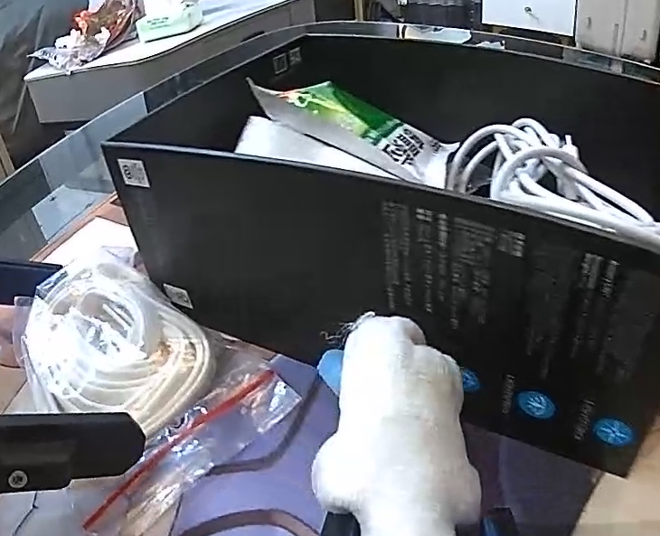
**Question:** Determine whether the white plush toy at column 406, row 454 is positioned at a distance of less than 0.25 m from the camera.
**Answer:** yes

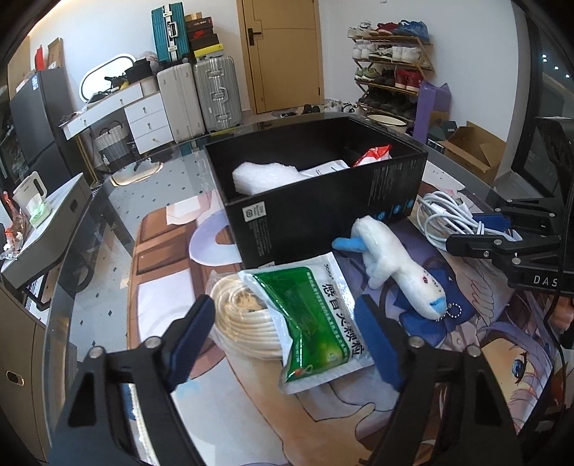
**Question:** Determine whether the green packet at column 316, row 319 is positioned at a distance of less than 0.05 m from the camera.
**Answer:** no

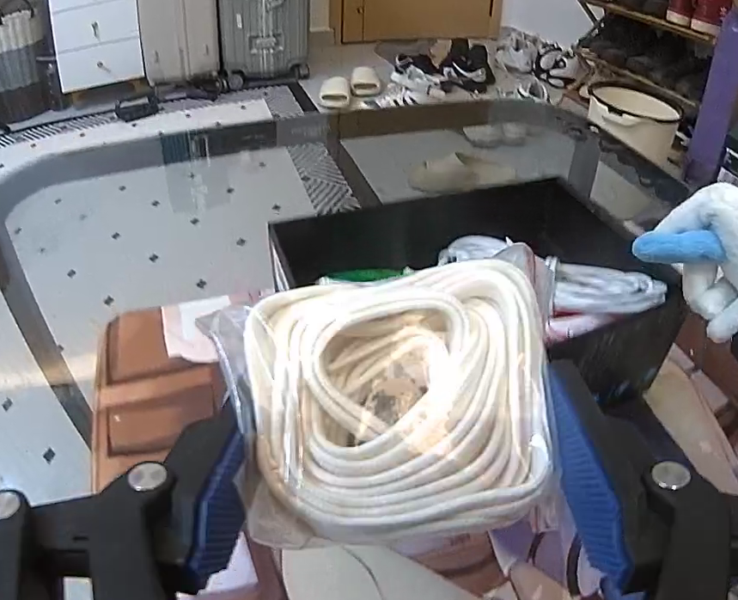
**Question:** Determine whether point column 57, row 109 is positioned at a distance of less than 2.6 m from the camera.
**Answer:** yes

